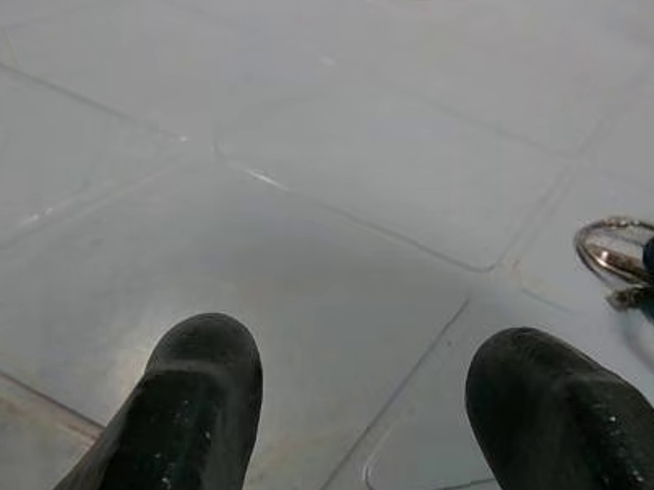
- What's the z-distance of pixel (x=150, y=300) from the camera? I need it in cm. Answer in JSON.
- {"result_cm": 16.1}
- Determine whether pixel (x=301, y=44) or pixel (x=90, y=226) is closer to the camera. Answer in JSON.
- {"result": "pixel (x=90, y=226)"}
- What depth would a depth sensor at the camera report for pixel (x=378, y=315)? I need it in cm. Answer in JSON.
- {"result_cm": 17.6}
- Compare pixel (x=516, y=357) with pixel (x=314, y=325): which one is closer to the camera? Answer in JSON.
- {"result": "pixel (x=516, y=357)"}
